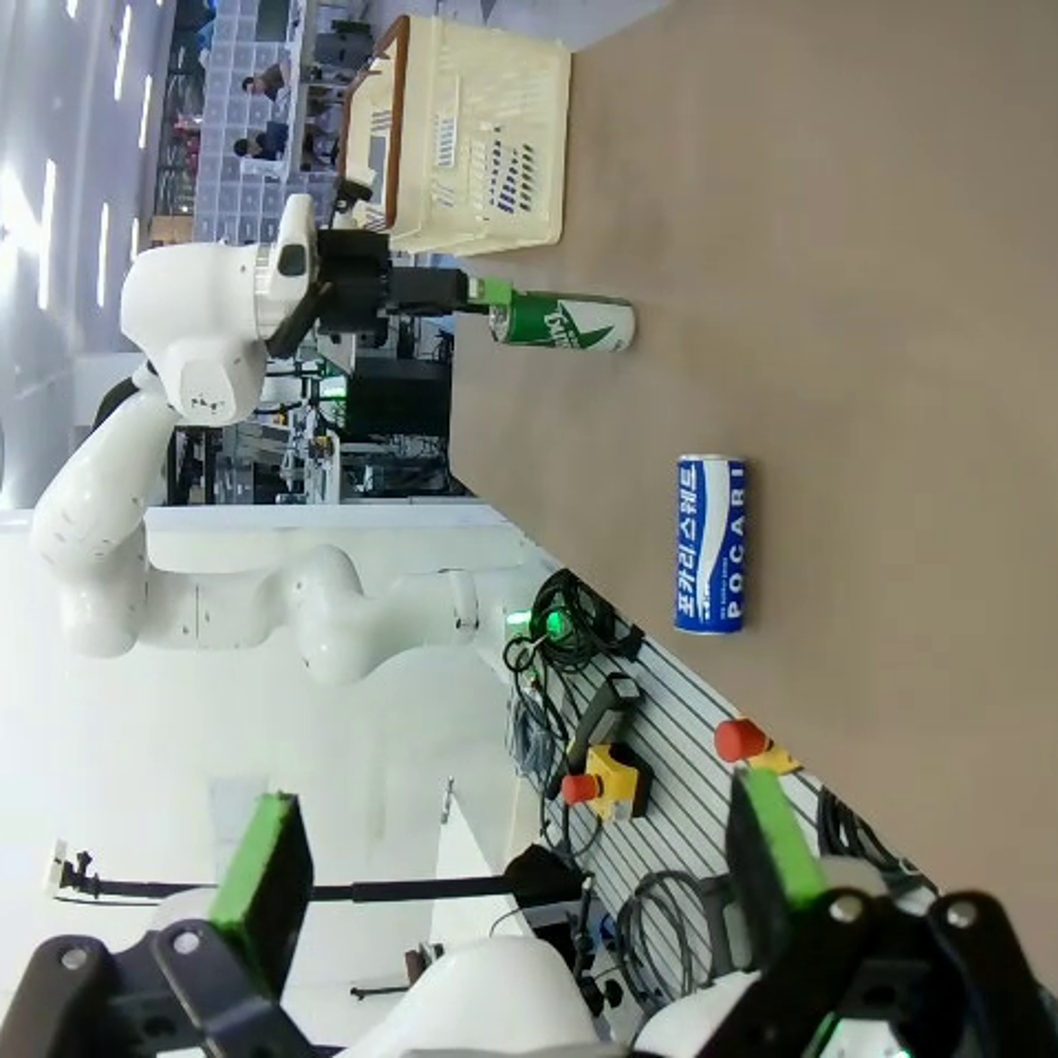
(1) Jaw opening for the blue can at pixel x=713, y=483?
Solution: Somewhere near 5 cm.
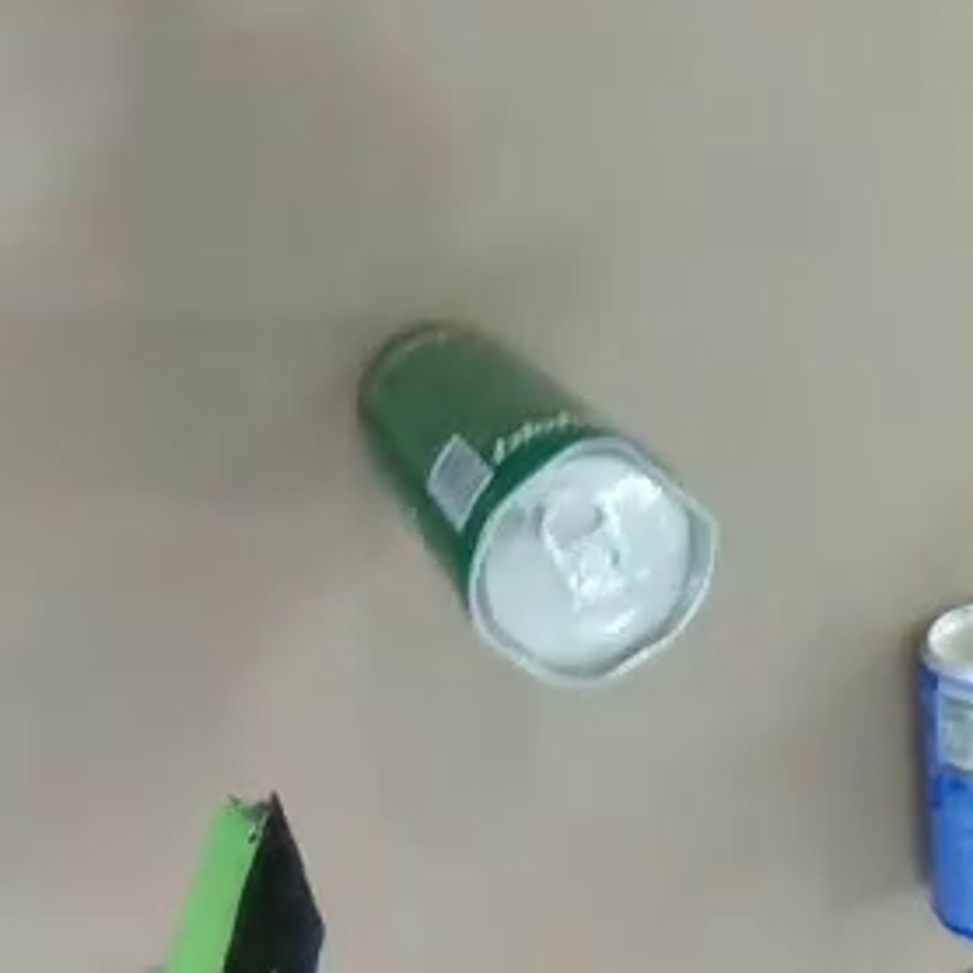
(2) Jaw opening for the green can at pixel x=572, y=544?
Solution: Somewhere near 4 cm.
